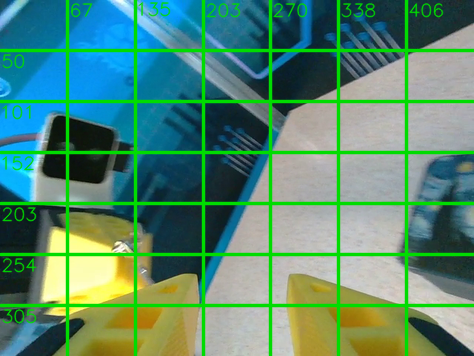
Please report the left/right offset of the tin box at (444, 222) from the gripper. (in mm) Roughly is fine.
right by 193

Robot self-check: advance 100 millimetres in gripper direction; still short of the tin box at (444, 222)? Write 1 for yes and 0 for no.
1

